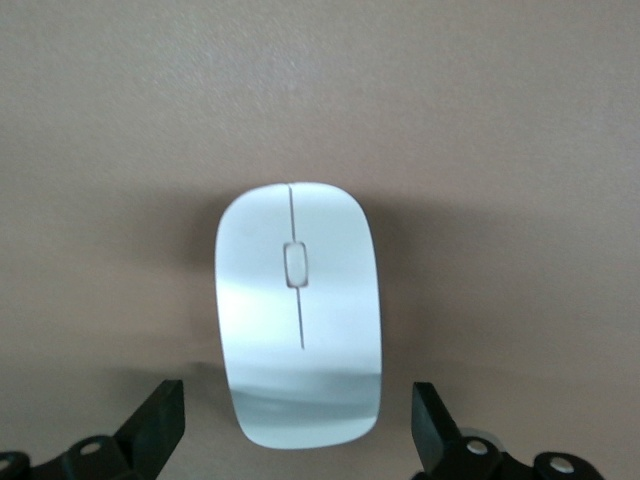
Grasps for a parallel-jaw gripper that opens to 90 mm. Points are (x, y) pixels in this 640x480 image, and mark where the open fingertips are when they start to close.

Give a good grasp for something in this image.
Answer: [[199, 328], [401, 313]]

